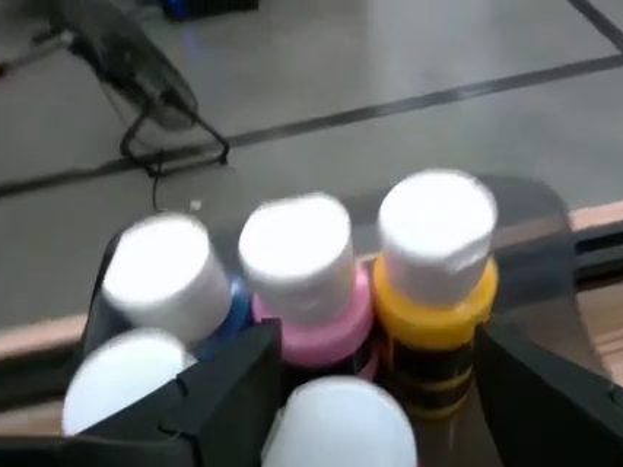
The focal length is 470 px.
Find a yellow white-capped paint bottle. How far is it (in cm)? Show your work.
Pixel: (436, 278)
Edge pixels: (374, 294), (495, 294)
Apparent size = 495 - 374 = 121 px
Real size ≈ 3.0 cm
Depth = focal length * real size / apparent size = 470 * 3.0 / 121 = 11.7 cm
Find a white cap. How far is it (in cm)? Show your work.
Pixel: (439, 205)
Edge pixels: (417, 302), (449, 169)
Apparent size = sqrt((449 - 417)^2 + (302 - 169)^2) = 137 px
Real size ≈ 3.3 cm
Depth = focal length * real size / apparent size = 470 * 3.3 / 137 = 11.3 cm
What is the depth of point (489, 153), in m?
1.490
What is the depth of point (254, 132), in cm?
171.5
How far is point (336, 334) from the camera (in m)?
0.118
